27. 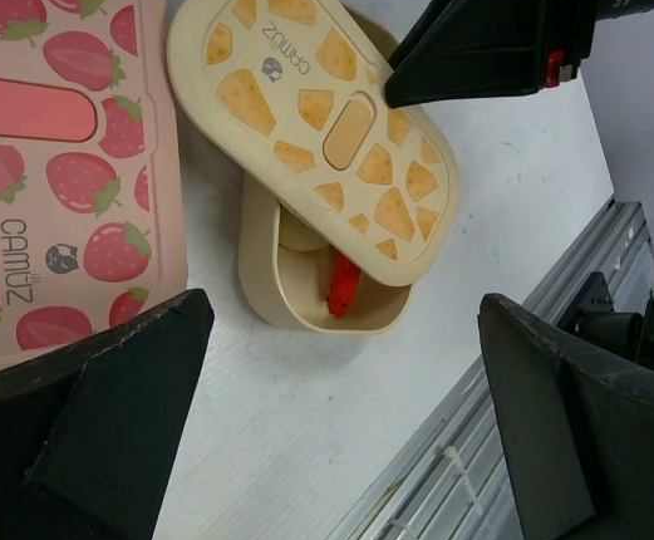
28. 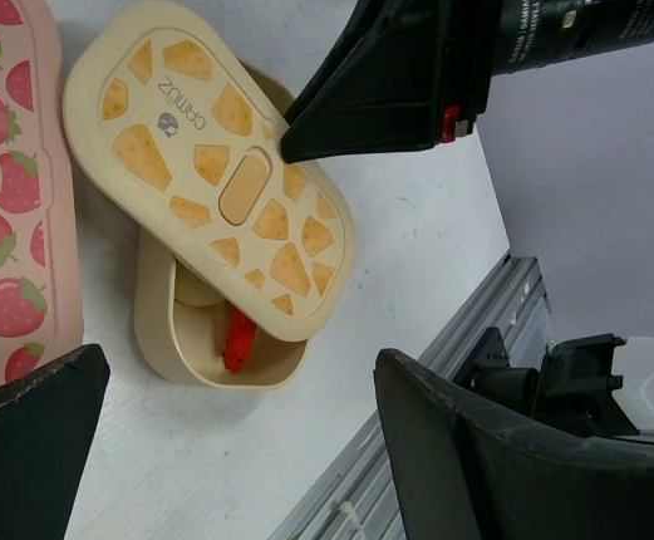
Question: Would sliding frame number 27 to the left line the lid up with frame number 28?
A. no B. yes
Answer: B.

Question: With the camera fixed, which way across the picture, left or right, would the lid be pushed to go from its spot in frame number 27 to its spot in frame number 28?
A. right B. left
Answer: B.

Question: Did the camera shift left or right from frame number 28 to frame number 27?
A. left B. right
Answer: A.

